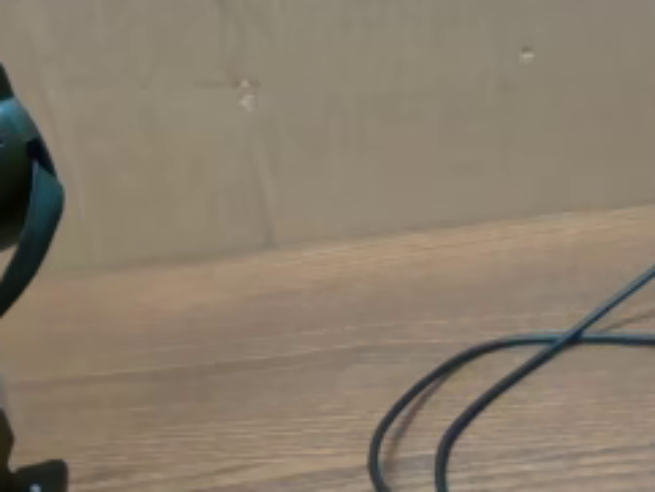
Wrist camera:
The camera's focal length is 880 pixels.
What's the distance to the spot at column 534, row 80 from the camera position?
Estimated at 58.8 centimeters.
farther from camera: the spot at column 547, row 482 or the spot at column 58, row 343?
It would be the spot at column 58, row 343.
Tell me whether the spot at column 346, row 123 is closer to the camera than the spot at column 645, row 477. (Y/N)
N
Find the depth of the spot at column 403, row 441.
The camera is 41.7 centimeters from the spot at column 403, row 441.
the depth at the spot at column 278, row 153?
It's about 63.4 centimeters away.
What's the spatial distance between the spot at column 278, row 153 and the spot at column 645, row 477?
roughly 35.4 centimeters
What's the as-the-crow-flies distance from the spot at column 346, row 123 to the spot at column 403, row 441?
Looks like 27.0 centimeters.
